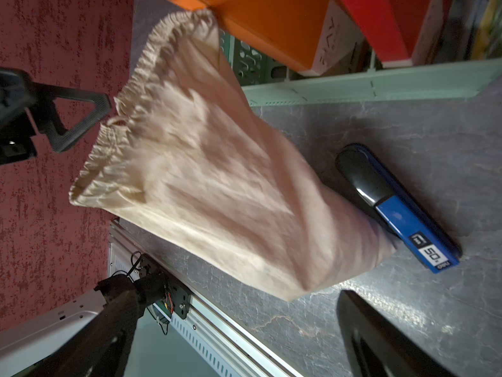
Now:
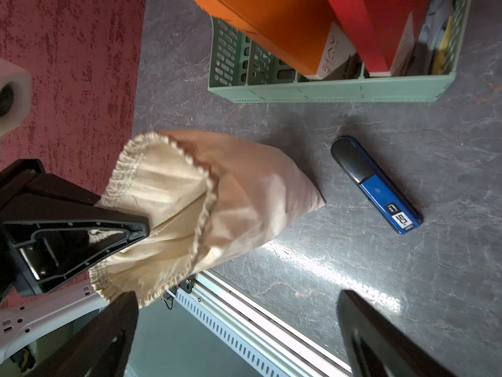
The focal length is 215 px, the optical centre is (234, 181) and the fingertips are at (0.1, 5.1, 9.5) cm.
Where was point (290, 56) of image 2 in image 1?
[272, 47]
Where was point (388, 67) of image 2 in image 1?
[409, 53]
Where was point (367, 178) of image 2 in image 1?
[384, 199]
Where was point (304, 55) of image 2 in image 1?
[293, 44]
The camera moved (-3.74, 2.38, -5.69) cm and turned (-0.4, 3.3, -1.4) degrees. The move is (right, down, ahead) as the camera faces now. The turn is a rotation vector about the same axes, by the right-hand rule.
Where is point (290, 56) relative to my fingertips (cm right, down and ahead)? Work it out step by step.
In image 1: (272, 47)
Lens distortion: small
With the camera's turn undone = (272, 47) rotated by (0.4, -3.3, 1.4) degrees = (263, 47)
Shift in x = 263 − 290 = -27 px
Pixels from centre = 263 − 234 = 29 px
Depth = (focal length × move right − pixels from centre × move ahead) / shift = (215 × (-3.74) − 29 × (-5.69)) / (-27) = (-804.1 − (-165.01)) / (-27) = -639.09 / (-27) = 23.7 cm
Right of the camera ≈ 6.2 cm
Down from the camera ≈ -12.9 cm
Offset = (right, down, depth) − fingertips = (6.2, -12.9, 23.7) − (0.1, 5.1, 9.5) = (6.1, -18.0, 14.2) cm
If I closed now, would that point be between the fingertips? no
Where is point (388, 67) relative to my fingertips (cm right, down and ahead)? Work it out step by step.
In image 1: (409, 53)
Lens distortion: small
With the camera's turn undone = (409, 53) rotated by (0.4, -3.3, 1.4) degrees = (393, 61)
Shift in y = 61 − 67 = -6 px, too small to triangulate
Depth by eye ≈ 22.4 cm
Right of the camera ≈ 16.2 cm
Down from the camera ≈ -11.2 cm
Offset = (right, down, depth) − fingertips = (16.2, -11.2, 22.4) − (0.1, 5.1, 9.5) = (16.1, -16.3, 12.9) cm
If I closed now, would that point be between the fingertips? no
